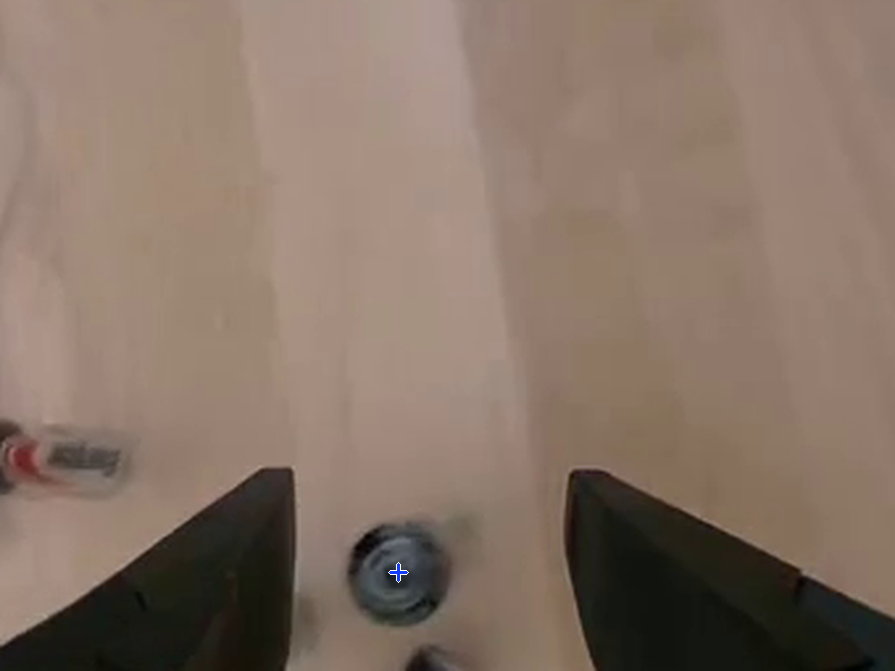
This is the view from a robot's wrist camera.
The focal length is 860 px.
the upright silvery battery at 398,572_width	1.4 centimetres.
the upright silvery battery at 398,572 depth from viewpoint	11.6 centimetres.
